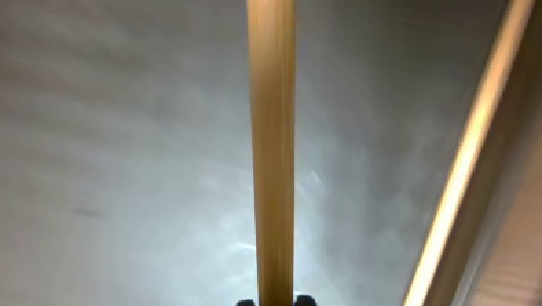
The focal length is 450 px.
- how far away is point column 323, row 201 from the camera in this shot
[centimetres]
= 18.6
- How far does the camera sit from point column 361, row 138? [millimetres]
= 177
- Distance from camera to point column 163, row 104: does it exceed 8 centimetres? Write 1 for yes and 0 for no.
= 1
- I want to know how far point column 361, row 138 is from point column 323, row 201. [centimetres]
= 3.1
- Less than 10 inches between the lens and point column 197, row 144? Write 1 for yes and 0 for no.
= 1
